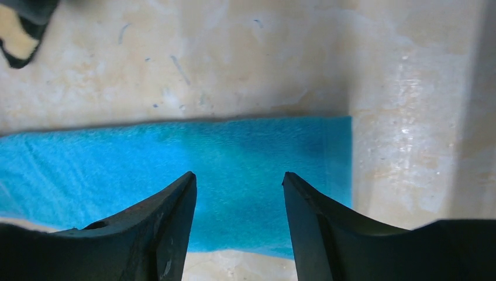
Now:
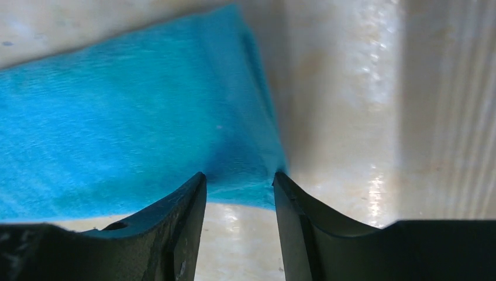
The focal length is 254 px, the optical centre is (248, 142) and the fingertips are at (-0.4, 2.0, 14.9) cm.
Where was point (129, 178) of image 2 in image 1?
[208, 223]
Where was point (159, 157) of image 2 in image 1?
[240, 211]
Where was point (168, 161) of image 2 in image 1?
[245, 217]
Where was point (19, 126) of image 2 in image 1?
[140, 164]
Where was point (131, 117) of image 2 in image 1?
[236, 174]
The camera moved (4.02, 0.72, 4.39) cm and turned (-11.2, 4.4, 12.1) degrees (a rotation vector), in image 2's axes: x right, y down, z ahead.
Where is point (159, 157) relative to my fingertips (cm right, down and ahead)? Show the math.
Same point in image 1: (240, 211)
Lens distortion: small
Without the rotation = (240, 211) rotated by (11.2, -4.4, -12.1) degrees = (230, 162)
Disparity in x = 230 - 159 = 71 px
Pixels from centre = 230 - 248 = -18 px
Depth = (focal length · move right - pixels from centre · move ahead) / disparity = (254 · 4.02 - (-18) · 4.39) / 71 = (1021.08 - (-79.02)) / 71 = 1100.1 / 71 = 15.5 cm
Right of the camera = (x - centre x) · depth / focal length = (159 - 248) · 15.5 / 254 = -5.4 cm
Down from the camera = (y - centre y) · depth / focal length = (157 - 142) · 15.5 / 254 = 0.9 cm
Offset = (right, down, depth) - fingertips = (-5.4, 0.9, 15.5) - (-0.4, 2.0, 14.9) = (-5.0, -1.1, 0.6) cm
Between the fingers? no
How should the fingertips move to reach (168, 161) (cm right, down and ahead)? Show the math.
Same point in image 1: (245, 217)
Lens distortion: small
Without the rotation = (245, 217) rotated by (11.2, -4.4, -12.1) degrees = (236, 167)
Disparity in x = 236 - 168 = 68 px
Pixels from centre = 236 - 248 = -12 px
Depth = (focal length · move right - pixels from centre · move ahead) / disparity = (254 · 4.02 - (-12) · 4.39) / 68 = (1021.08 - (-52.68)) / 68 = 1073.76 / 68 = 15.8 cm
Right of the camera = (x - centre x) · depth / focal length = (168 - 248) · 15.8 / 254 = -5.0 cm
Down from the camera = (y - centre y) · depth / focal length = (161 - 142) · 15.8 / 254 = 1.2 cm
Offset = (right, down, depth) - fingertips = (-5.0, 1.2, 15.8) - (-0.4, 2.0, 14.9) = (-4.6, -0.8, 0.9) cm
Between the fingers? maybe
